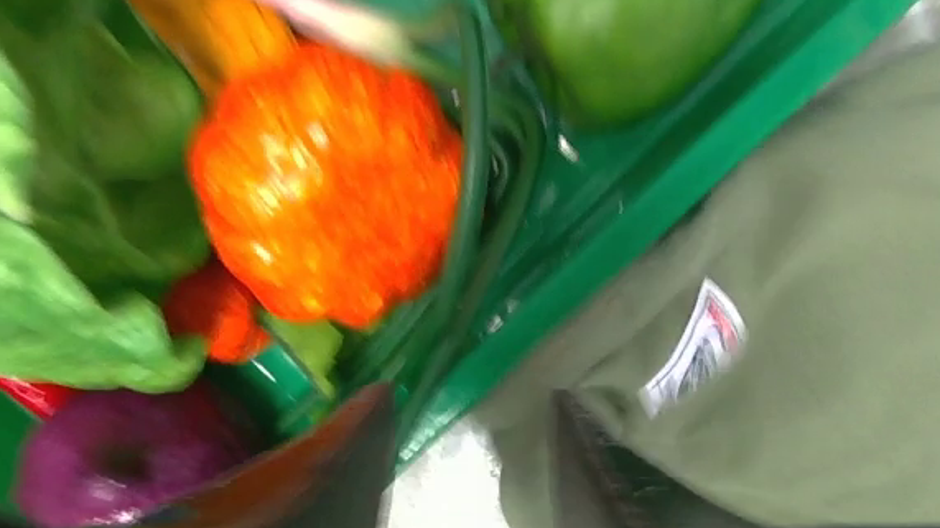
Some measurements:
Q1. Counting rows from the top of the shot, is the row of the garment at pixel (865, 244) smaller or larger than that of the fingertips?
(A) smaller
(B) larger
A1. (A)

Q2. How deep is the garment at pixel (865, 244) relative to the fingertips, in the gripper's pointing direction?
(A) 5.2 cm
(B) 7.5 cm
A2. (B)

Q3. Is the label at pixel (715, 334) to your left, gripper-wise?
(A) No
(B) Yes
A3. (A)

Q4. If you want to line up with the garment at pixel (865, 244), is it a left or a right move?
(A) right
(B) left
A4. (A)

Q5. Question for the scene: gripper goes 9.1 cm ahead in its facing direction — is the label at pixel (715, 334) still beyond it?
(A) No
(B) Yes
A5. (A)

